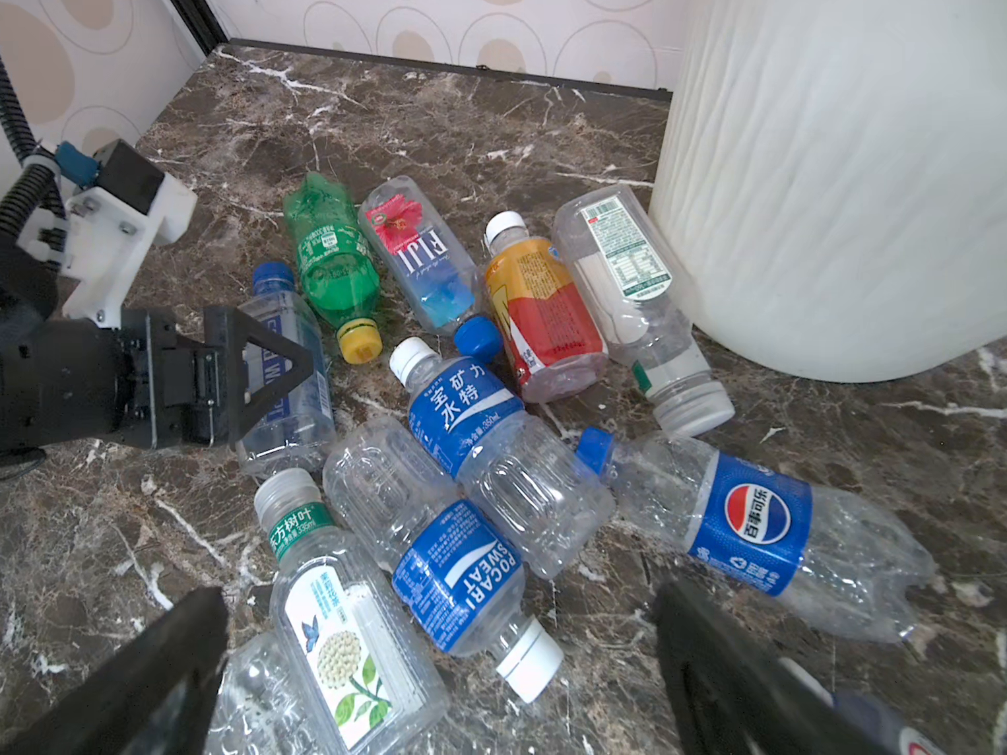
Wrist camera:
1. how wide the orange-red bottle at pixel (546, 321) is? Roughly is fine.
2 inches
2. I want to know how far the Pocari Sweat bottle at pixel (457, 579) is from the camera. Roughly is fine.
9 inches
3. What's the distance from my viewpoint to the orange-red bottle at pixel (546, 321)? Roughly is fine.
11 inches
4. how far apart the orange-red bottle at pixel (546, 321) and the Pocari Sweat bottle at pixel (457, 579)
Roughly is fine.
6 inches
